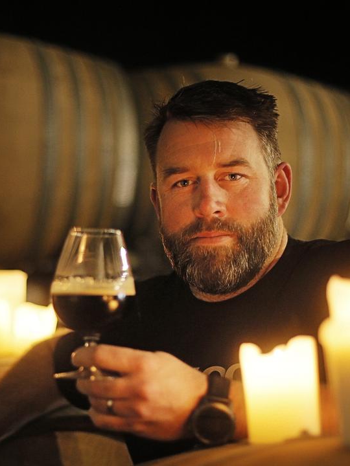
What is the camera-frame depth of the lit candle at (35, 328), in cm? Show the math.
Edges: (24, 302), (24, 352)
Real span across the line of sight: about 12.7 cm
Apparent span = 352 - 302 = 50 px
Focal length: about 780 px
Distance = focal length * real span / apparent span = 780 * 12.7 / 50 = 198.1 cm
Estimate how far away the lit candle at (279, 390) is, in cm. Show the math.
Edges: (290, 339), (290, 439)
Real span across the line of sight: about 11.2 cm
Apparent span = 439 - 339 = 100 px
Distance = focal length * real span / apparent span = 780 * 11.2 / 100 = 87.4 cm
